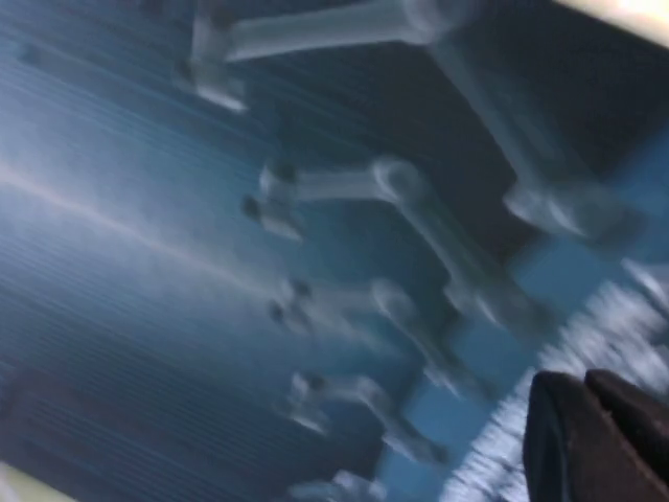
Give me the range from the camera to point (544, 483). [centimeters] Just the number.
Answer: 10.2
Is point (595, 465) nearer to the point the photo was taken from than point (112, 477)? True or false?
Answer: true
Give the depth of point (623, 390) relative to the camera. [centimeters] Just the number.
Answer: 10.2
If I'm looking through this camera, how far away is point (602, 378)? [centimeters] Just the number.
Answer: 10.7
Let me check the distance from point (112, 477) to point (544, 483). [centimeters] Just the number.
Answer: 20.9
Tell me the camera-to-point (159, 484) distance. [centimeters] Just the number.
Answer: 26.2
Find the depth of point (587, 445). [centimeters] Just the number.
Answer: 8.5
